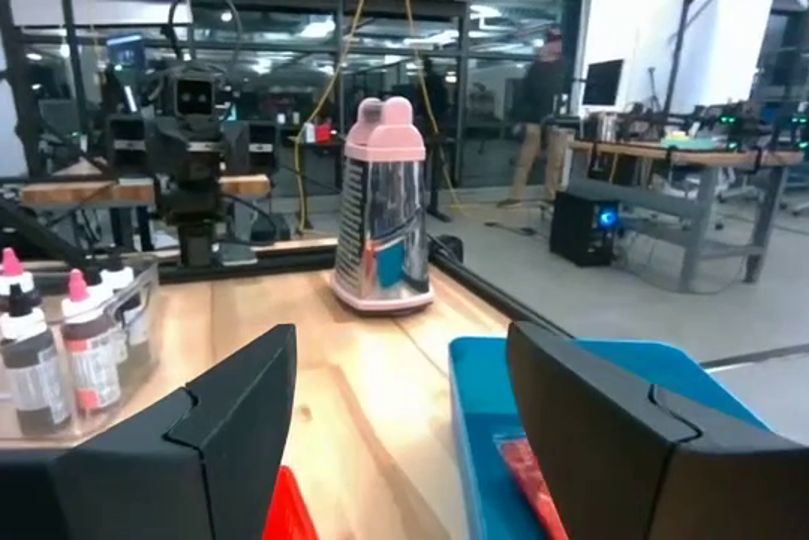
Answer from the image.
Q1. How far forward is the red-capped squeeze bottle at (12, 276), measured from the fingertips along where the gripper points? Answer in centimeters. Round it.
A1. 26 centimeters

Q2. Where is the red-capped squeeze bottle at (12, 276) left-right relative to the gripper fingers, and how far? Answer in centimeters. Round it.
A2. 30 centimeters to the left

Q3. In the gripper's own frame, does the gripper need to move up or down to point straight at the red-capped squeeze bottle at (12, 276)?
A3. down

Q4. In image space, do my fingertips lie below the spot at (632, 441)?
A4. no

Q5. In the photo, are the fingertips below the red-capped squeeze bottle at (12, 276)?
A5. yes

